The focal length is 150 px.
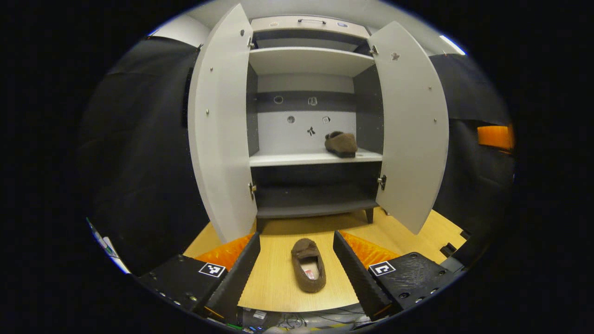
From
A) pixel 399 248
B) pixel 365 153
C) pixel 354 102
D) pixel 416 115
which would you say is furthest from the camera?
pixel 354 102

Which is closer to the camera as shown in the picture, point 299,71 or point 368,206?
point 368,206

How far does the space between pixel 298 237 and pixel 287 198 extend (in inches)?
6.52

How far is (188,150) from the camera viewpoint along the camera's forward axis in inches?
34.76

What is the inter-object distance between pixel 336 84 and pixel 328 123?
244 mm

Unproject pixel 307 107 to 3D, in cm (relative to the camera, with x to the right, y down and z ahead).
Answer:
(5.3, -32.7, 64.2)

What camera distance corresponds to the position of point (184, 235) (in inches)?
29.91

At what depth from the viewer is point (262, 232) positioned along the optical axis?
484 mm

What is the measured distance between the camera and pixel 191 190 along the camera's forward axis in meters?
0.923

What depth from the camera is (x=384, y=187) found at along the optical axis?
1.423ft

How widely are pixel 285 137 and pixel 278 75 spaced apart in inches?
13.96

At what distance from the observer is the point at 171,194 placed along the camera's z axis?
0.725 m

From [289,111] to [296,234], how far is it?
1.928 feet

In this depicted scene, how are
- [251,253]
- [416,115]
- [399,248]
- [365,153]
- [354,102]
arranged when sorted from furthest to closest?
[354,102] → [365,153] → [399,248] → [416,115] → [251,253]

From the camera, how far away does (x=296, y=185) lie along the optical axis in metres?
0.639

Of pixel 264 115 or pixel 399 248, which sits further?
pixel 264 115

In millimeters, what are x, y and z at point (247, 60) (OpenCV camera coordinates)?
(-154, -383, 323)

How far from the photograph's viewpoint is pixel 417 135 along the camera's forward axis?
269 mm

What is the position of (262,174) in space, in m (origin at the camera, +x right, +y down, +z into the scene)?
(-0.155, 0.028, 0.656)

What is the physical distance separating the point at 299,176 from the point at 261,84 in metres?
0.533

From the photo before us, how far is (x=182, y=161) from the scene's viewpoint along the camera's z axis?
0.832 m

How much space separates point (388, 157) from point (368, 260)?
431 mm

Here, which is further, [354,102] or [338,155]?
[354,102]
